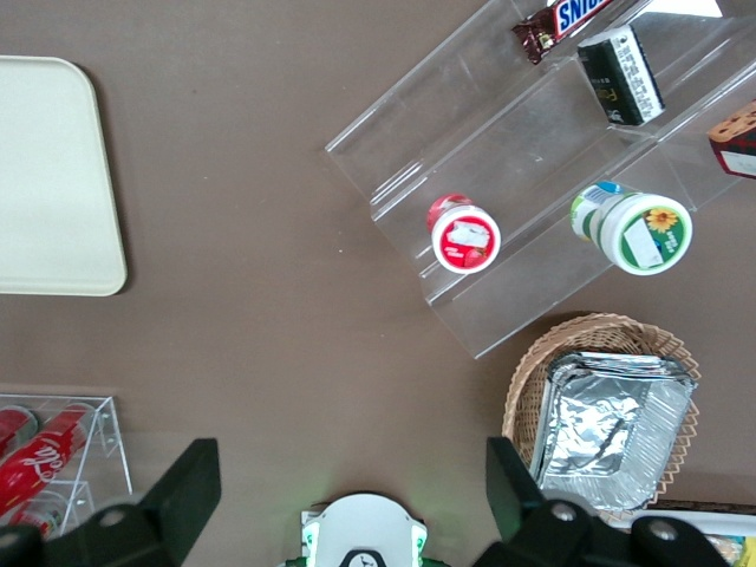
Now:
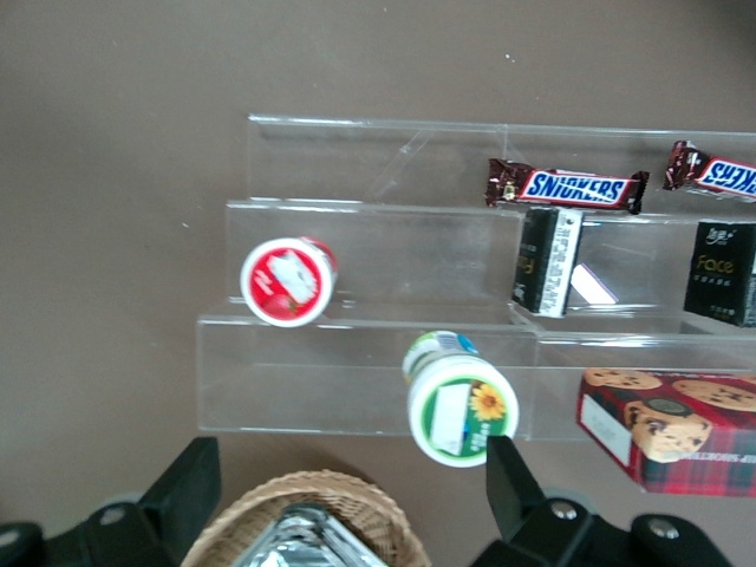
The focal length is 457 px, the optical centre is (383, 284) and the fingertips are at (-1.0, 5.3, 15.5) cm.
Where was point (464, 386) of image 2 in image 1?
[639, 221]
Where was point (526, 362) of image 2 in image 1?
[657, 158]
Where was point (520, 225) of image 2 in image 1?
[578, 65]
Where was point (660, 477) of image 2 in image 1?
out of view
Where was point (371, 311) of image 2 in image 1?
[520, 212]
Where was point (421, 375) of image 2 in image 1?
[603, 235]
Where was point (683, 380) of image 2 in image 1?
out of view
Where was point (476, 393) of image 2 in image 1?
[650, 219]
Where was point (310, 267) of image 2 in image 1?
[474, 221]
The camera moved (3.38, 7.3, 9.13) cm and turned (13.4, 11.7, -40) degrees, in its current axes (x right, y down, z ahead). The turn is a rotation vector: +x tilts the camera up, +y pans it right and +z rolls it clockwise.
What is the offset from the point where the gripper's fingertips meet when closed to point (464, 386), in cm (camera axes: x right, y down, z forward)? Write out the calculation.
Same point in image 1: (639, 221)
Lens distortion: small
With the camera's turn undone = (639, 221) rotated by (-13.4, -11.7, 40) degrees = (487, 461)
Shift in y = 461 - 386 = 75 px
Pixels from centre = 461 - 284 = 177 px
Depth = (focal length * move down - pixels from centre * move ahead) / shift = (457 * 7.3 - 177 * 9.13) / 75 = (3336.1 - 1616.01) / 75 = 1720.09 / 75 = 22.9 cm
Right of the camera = (x - centre x) * depth / focal length = (464 - 383) * 22.9 / 457 = 4.1 cm
Down from the camera = (y - centre y) * depth / focal length = (386 - 284) * 22.9 / 457 = 5.1 cm
From the fingertips = (right, down, depth) - fingertips = (4.1, 5.1, 22.9) - (-1.0, 5.3, 15.5) = (5.1, -0.2, 7.4) cm
Between the fingers? no
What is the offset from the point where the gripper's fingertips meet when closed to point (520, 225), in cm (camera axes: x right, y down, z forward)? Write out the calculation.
Same point in image 1: (578, 65)
Lens distortion: small
With the camera's turn undone = (578, 65) rotated by (-13.4, -11.7, 40) degrees = (524, 311)
Shift in y = 311 - 225 = 86 px
Pixels from centre = 311 - 284 = 27 px
Depth = (focal length * move down - pixels from centre * move ahead) / shift = (457 * 7.3 - 27 * 9.13) / 86 = (3336.1 - 246.51) / 86 = 3089.59 / 86 = 35.9 cm
Right of the camera = (x - centre x) * depth / focal length = (520 - 383) * 35.9 / 457 = 10.8 cm
Down from the camera = (y - centre y) * depth / focal length = (225 - 284) * 35.9 / 457 = -4.6 cm
From the fingertips = (right, down, depth) - fingertips = (10.8, -4.6, 35.9) - (-1.0, 5.3, 15.5) = (11.8, -9.9, 20.4) cm
Between the fingers? no
